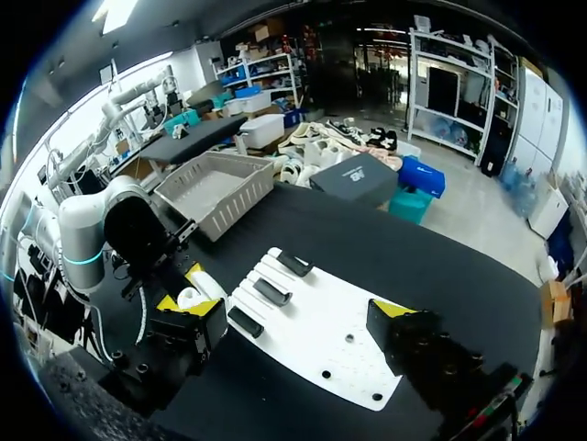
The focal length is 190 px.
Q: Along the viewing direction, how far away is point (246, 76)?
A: 3.0 meters
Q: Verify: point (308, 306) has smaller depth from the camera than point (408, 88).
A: yes
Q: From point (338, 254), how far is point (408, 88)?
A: 3.5 meters
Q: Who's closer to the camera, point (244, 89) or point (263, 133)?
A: point (263, 133)
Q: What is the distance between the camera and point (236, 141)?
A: 1.4 meters
